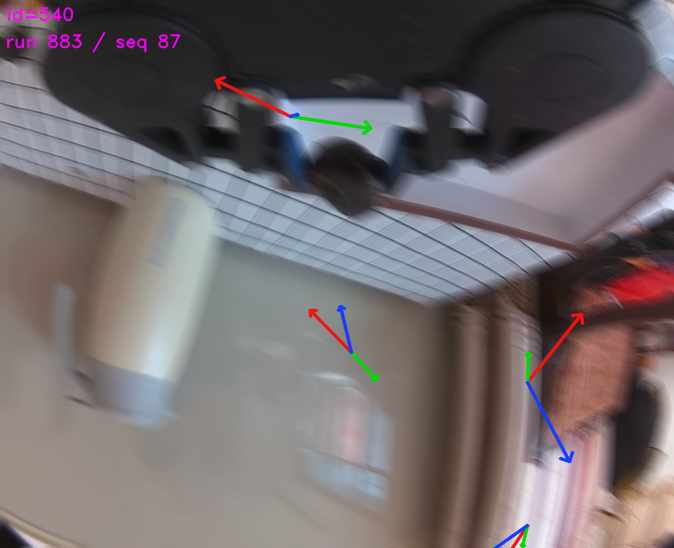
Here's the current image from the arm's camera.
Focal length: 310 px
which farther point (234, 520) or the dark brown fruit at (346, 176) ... point (234, 520)
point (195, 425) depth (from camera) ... 37.1 centimeters
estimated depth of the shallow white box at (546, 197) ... 27.9 centimeters
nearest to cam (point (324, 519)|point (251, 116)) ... point (251, 116)
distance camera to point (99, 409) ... 22.4 centimeters
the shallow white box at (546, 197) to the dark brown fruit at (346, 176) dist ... 26.7 centimeters
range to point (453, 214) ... 27.5 centimeters
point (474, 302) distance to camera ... 64.2 centimeters
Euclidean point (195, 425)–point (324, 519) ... 28.4 centimeters
